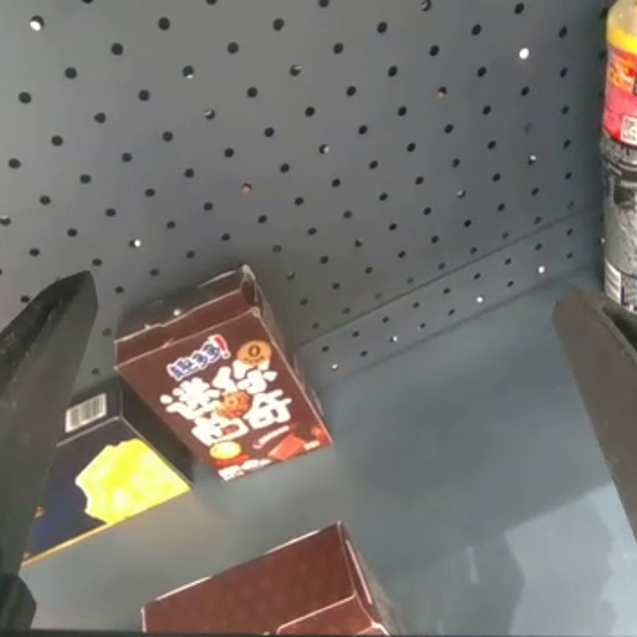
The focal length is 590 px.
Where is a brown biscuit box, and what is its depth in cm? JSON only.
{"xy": [203, 361], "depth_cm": 35.9}
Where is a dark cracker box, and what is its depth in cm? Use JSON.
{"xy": [304, 592], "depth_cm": 21.9}
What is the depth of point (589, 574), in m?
0.328
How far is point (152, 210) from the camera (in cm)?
34.1
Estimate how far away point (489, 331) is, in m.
0.458
